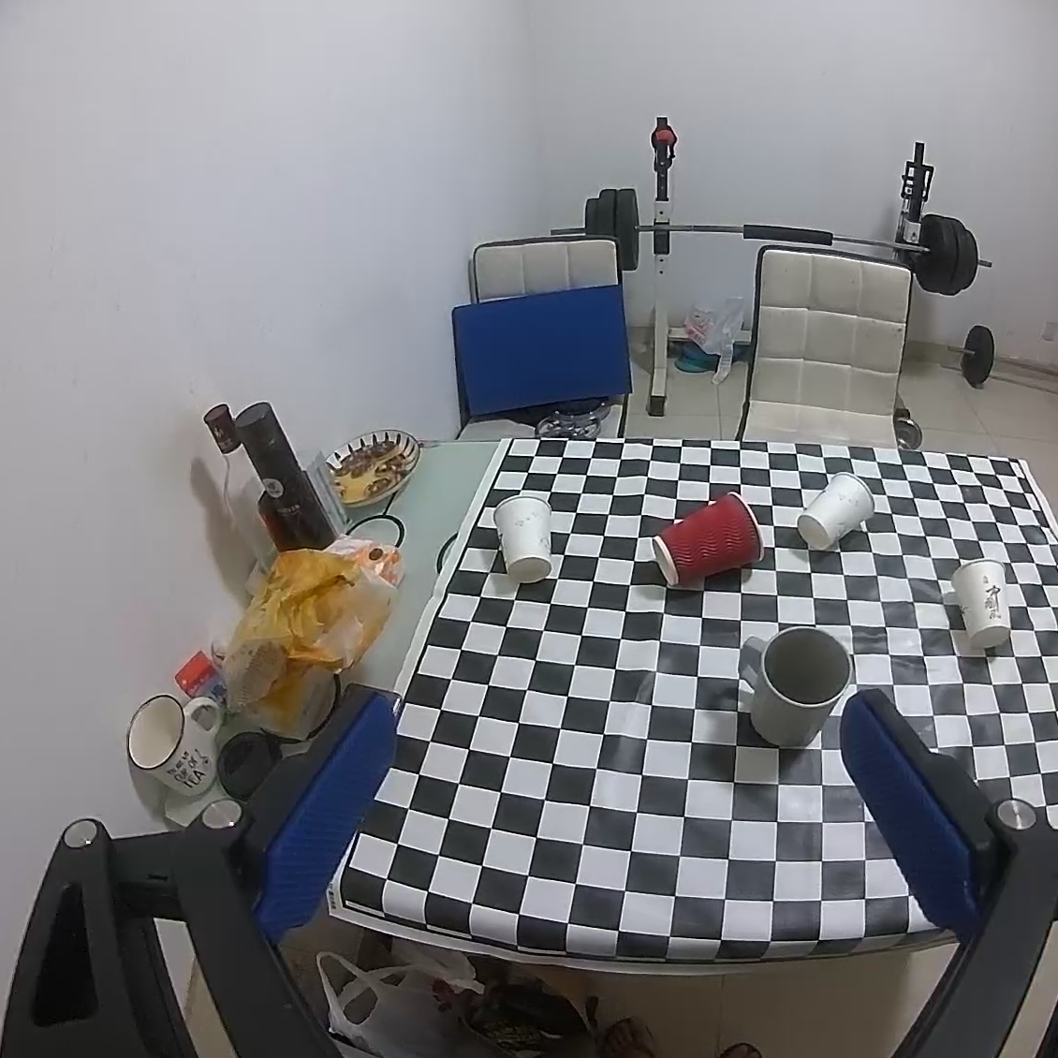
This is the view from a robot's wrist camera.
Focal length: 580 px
> With only leftward moves allowed in the camera's view, which of the white paper cup at x=846, y=504 or the dark bottle at x=290, y=495 should be moved to close the gap between them?
a: the dark bottle b: the white paper cup
b
> If this image were shown on a transparent display and viewed from its back, is the dark bottle at x=290, y=495 to the left or right of the red ribbed paper cup at x=716, y=537?
a: right b: left
a
> Would turning the camera left reduce the error in centring the red ribbed paper cup at x=716, y=537?
a: no b: yes
a
